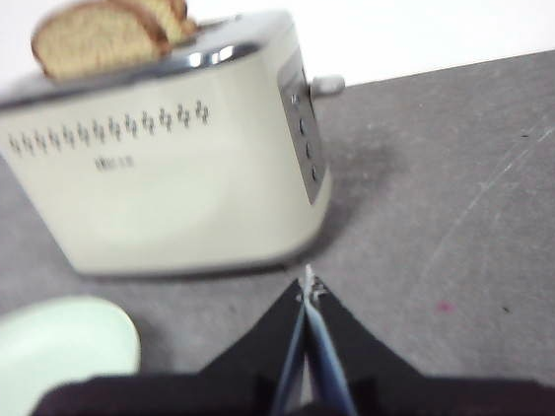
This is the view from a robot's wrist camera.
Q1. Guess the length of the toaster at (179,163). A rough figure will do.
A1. 24 cm.

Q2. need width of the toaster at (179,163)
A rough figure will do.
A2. 17 cm.

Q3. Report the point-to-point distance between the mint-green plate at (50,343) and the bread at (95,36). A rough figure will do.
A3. 24 cm.

